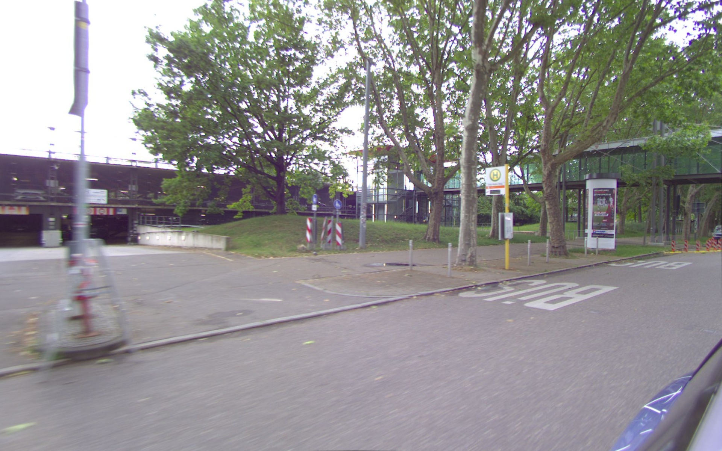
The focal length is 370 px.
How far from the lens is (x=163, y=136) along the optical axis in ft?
65.2

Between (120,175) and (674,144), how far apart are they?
144ft

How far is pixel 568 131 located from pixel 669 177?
29.2 ft

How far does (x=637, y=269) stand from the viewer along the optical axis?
495 inches

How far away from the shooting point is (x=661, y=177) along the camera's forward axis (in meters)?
26.1

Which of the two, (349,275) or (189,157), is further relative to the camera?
(189,157)

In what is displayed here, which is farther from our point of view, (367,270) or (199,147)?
(199,147)

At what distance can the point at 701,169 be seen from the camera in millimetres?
26544

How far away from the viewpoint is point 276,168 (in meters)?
24.3

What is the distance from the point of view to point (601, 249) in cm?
1845

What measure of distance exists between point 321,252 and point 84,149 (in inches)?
405

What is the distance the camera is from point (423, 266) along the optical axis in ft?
39.3

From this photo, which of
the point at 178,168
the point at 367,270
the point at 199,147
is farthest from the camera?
the point at 199,147

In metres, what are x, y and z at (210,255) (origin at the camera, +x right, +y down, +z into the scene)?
(-5.14, 1.18, 13.18)

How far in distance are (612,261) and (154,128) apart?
2114cm

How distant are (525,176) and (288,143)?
875 inches

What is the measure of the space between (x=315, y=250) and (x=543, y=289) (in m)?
8.49

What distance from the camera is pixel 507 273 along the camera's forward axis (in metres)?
11.2

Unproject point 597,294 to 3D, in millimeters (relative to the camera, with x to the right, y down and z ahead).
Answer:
(5145, 1506, 7965)

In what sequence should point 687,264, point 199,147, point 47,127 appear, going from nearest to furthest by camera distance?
point 687,264
point 199,147
point 47,127

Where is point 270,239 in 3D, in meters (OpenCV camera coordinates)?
(-3.93, 0.81, 17.09)

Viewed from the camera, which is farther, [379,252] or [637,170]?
[637,170]

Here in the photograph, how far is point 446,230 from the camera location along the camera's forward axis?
27.6 meters
